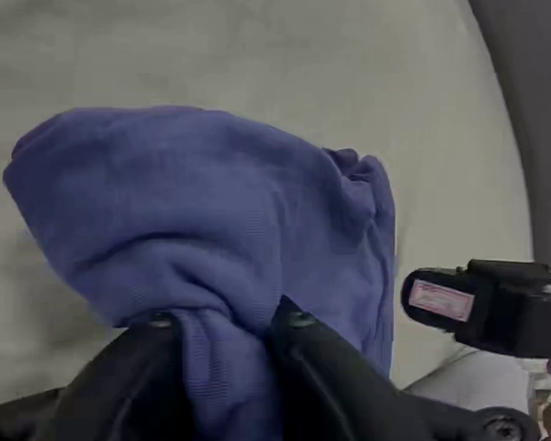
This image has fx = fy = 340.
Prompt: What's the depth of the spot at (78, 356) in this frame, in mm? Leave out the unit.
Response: 149

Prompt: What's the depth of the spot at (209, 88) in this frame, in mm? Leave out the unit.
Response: 215

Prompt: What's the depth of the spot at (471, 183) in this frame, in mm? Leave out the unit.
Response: 553

